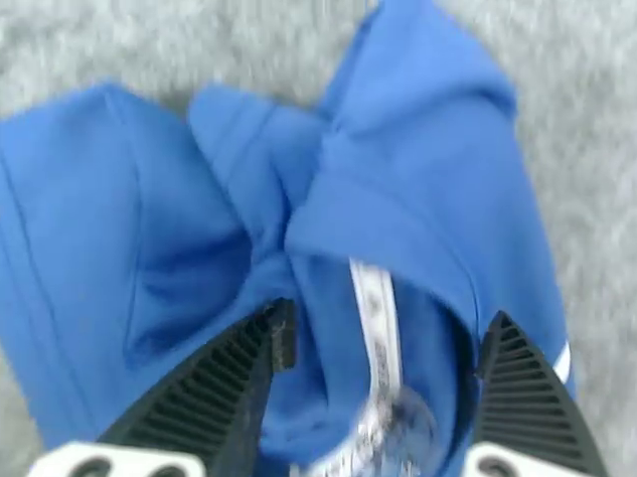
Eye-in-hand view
Which object lies further away from the lens, the point at x=317, y=89 or the point at x=432, y=249?
1: the point at x=317, y=89
2: the point at x=432, y=249
1: the point at x=317, y=89
Report the depth value at the point at x=594, y=269.
1: 329 millimeters
2: 156 millimeters
3: 74 millimeters
4: 692 millimeters
2: 156 millimeters
How far is the point at x=317, y=89 from the point at x=347, y=390?
1: 89 millimeters
2: 162 millimeters
1: 89 millimeters
What's the camera depth reading for the white neck tape seen at x=374, y=320?
1: 120 millimeters
2: 249 millimeters
1: 120 millimeters
If I'm looking through this camera, how far away is the point at x=307, y=437?
1: 133 millimeters
2: 42 millimeters
3: 75 millimeters
1: 133 millimeters
What depth does the camera see the point at x=134, y=85 at?
1: 134 millimeters
2: 71 millimeters
3: 254 millimeters
4: 37 millimeters
1: 134 millimeters
i need the depth for the point at x=219, y=68
1: 135 millimeters
2: 286 millimeters
1: 135 millimeters
